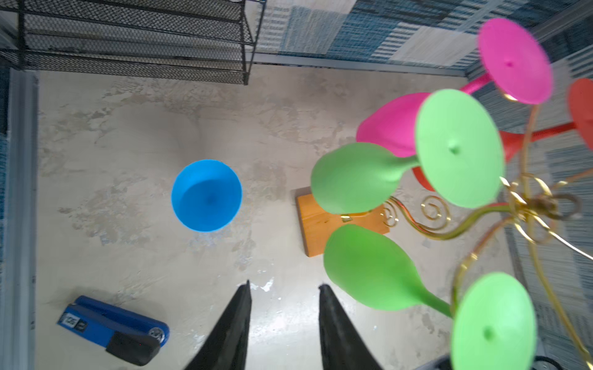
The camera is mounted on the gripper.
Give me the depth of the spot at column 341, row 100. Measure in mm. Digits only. 537
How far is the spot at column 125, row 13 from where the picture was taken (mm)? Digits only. 339
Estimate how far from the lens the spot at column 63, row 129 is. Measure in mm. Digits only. 365
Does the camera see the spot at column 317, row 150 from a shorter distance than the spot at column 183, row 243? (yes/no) no
